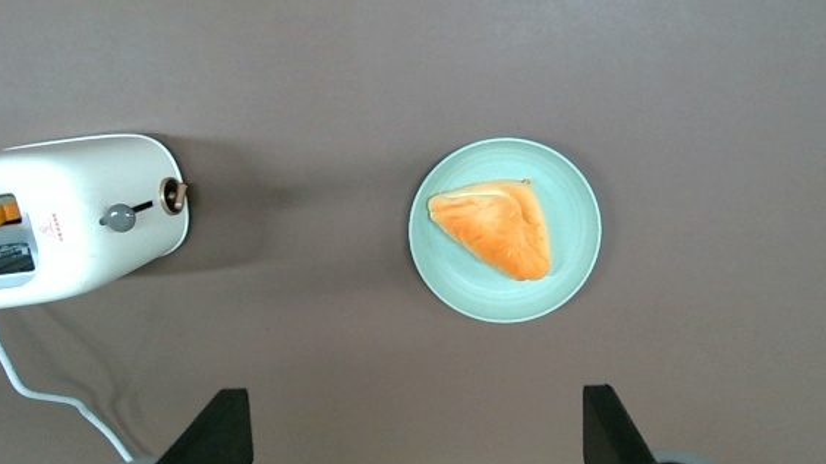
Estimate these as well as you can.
Prompt: whats the distance to the toaster near (x=85, y=220) from the gripper fingers
Measure in centimeters.
Response: Approximately 43.0 centimetres.

